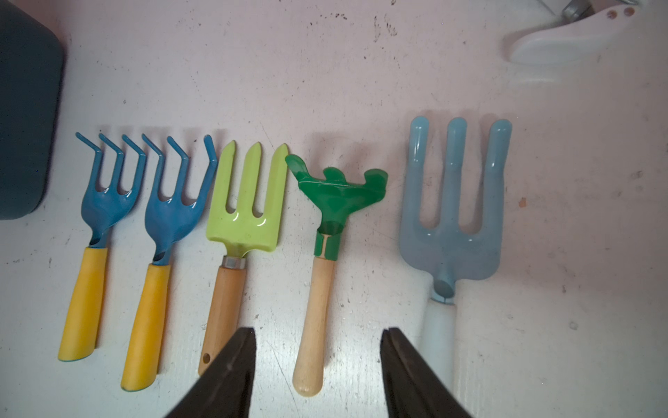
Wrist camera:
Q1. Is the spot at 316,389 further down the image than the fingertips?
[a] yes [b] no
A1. a

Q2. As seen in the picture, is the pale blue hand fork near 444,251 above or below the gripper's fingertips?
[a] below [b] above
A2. b

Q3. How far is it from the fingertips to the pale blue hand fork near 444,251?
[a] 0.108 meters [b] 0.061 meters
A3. a

